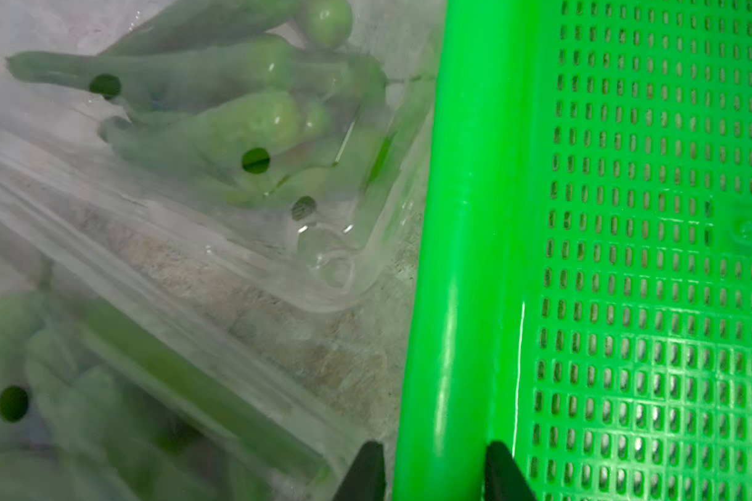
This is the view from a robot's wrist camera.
Lateral offset direction of the bright green basket at (750, 229) relative to the TCP: left or right? Reply in plain English.
Answer:
For the bright green basket at (750, 229), it's right.
Distance of the bright green basket at (750, 229) from the lens? (Unit: millimetres) Reply in plain English.
Answer:
Looks like 176mm.
